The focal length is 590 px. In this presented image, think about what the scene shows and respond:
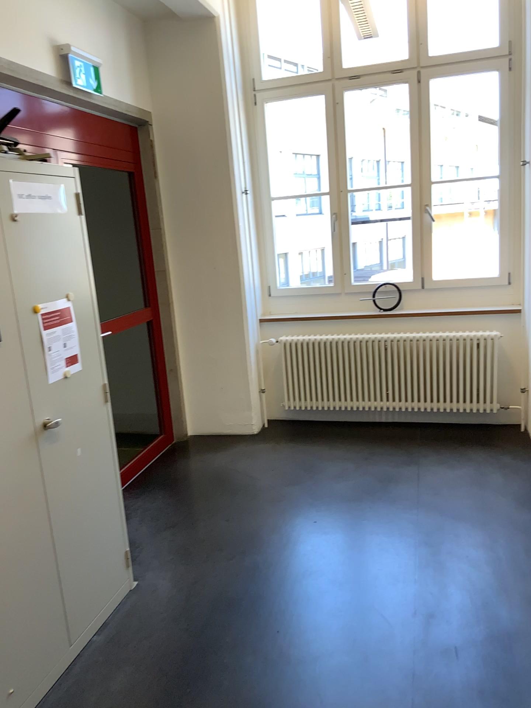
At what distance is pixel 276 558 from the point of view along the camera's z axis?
2.88 m

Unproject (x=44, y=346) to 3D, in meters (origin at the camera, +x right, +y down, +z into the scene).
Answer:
(-0.80, 0.00, 2.15)

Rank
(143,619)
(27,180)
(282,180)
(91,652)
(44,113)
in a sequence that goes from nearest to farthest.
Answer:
(27,180)
(91,652)
(143,619)
(44,113)
(282,180)

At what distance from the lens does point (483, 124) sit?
4.25 meters

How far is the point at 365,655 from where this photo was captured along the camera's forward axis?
220 centimetres

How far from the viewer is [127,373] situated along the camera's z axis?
4672 mm

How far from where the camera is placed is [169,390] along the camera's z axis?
15.2 feet

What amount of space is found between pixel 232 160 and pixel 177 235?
27.3 inches

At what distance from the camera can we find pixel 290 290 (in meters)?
4.93

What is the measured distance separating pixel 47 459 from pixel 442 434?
3.06 metres

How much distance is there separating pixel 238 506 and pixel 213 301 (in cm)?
166

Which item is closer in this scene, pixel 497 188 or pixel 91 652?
pixel 91 652

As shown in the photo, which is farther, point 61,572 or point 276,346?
point 276,346

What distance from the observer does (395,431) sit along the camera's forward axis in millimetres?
4488

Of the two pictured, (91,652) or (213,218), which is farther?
(213,218)

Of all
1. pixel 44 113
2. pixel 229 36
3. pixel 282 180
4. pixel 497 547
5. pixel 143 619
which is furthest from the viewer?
pixel 282 180

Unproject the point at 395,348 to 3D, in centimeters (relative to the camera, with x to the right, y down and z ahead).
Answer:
(100, 2, 447)

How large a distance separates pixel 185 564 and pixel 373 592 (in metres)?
0.92

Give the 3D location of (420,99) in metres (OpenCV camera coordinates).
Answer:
(1.14, -1.80, 4.29)

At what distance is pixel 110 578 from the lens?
2582 millimetres

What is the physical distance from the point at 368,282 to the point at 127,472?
239cm

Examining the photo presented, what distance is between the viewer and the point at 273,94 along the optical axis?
4535 millimetres

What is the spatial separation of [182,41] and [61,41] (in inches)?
47.2
